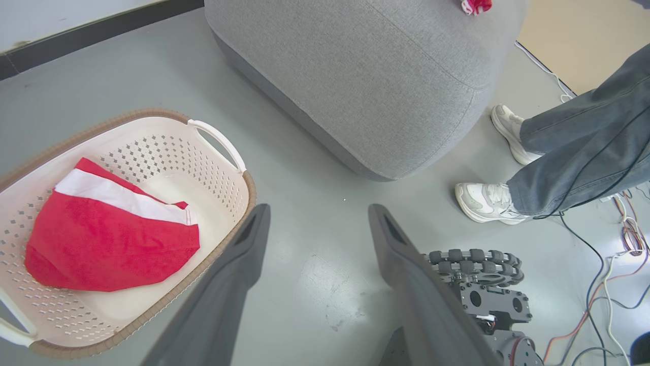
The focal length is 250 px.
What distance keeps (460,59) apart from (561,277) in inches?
33.98

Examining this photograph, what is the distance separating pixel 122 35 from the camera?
58.3 centimetres

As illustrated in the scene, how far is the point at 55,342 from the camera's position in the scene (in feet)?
0.736

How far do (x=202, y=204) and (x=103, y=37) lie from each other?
0.469 metres

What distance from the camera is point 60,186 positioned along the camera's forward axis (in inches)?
11.48

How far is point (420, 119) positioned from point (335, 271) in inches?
12.92

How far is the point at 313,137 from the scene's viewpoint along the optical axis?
64.0 cm

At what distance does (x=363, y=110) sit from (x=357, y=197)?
0.793 feet

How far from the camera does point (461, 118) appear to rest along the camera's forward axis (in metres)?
0.378

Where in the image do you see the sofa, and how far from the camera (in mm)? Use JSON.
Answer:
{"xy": [375, 76], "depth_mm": 381}

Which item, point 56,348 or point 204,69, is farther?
point 204,69

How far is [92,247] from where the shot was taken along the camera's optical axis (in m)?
0.324

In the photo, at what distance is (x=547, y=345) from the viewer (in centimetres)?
63.9

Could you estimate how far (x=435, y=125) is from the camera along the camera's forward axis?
0.386 meters

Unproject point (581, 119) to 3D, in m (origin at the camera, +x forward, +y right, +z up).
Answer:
(0.720, 0.774, 0.169)

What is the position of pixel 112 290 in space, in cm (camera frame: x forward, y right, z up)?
(34.2, -30.0, -16.2)

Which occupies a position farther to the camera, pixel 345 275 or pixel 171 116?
pixel 345 275

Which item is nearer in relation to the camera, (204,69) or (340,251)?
(340,251)
